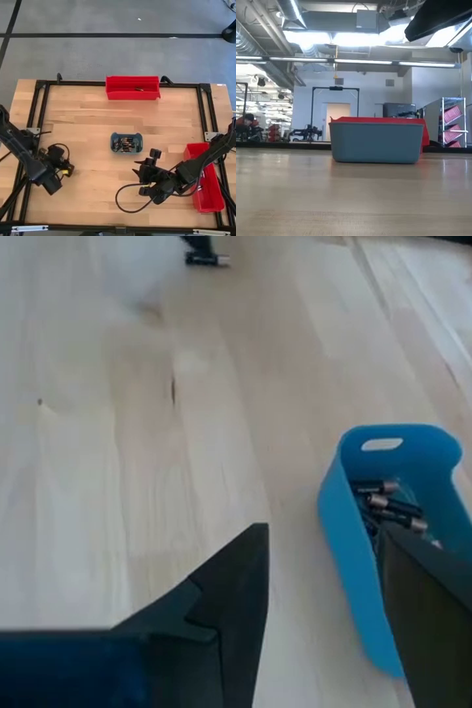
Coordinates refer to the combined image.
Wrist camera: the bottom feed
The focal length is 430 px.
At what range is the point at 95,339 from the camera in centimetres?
33.9

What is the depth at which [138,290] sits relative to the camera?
37.9 cm

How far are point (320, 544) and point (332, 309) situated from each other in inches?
10.37

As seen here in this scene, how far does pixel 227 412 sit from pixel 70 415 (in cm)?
10.8

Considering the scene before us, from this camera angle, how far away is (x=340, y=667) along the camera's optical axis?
9.68 inches

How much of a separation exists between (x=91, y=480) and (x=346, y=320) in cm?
29.9

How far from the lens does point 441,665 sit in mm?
72

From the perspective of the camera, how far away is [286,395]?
13.91 inches

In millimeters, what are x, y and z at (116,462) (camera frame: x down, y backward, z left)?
(-6, -287, 75)

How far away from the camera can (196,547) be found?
0.878 feet

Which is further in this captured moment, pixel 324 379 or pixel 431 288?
pixel 431 288

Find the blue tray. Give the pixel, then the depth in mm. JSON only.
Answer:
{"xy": [357, 535], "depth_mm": 234}

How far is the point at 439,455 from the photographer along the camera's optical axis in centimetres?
29.0

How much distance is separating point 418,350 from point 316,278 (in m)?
0.135

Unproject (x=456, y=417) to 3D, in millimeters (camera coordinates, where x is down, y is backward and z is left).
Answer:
(-53, -390, -213)

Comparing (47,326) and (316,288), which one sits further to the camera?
(316,288)

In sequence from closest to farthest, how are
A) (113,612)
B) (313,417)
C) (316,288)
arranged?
1. (113,612)
2. (313,417)
3. (316,288)

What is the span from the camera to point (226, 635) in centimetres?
5.7
